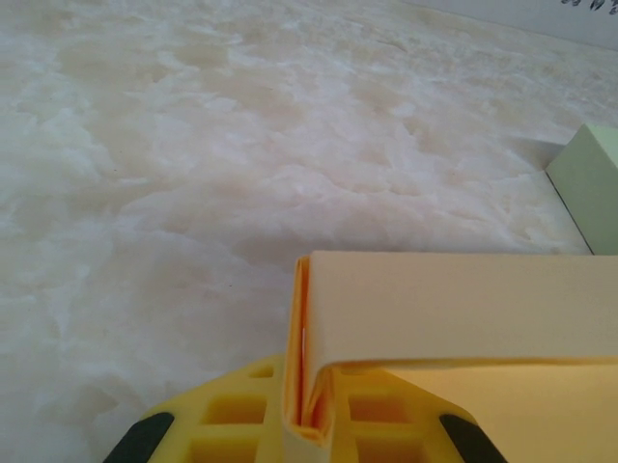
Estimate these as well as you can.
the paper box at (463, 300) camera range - 8.6 centimetres
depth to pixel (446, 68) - 33.9 centimetres
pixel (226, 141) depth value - 22.6 centimetres
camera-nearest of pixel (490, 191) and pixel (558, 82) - Pixel (490, 191)
